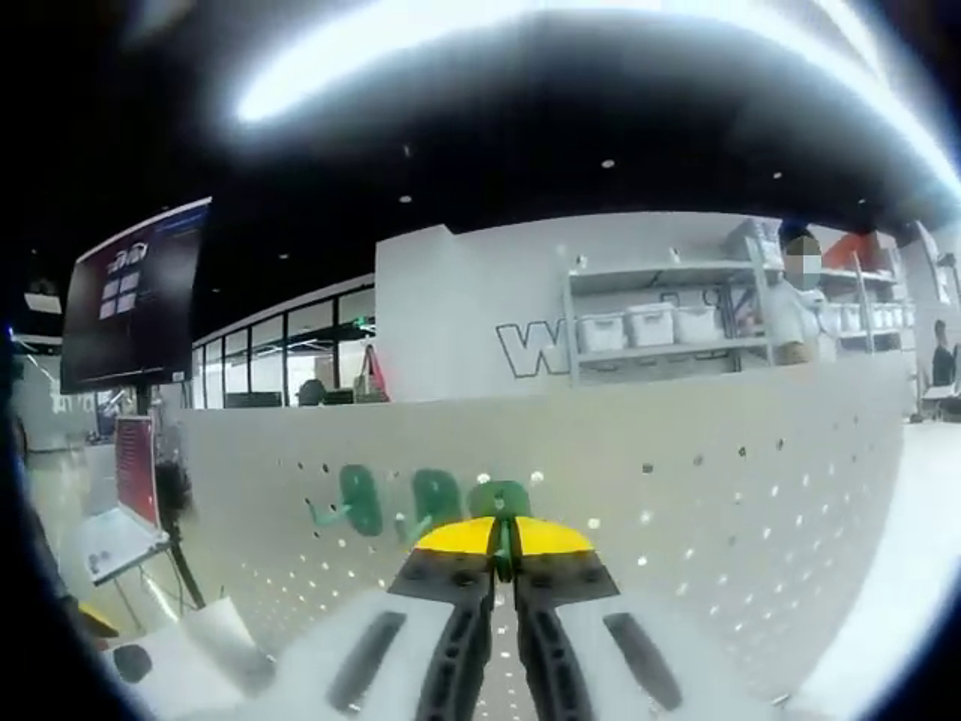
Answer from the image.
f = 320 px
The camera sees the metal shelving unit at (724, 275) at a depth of seventy-nine inches.
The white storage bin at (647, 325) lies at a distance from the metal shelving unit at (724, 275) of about thirty-nine inches.
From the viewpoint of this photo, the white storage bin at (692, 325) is seventy-three inches away.
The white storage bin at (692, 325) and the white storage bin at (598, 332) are twenty-seven inches apart.
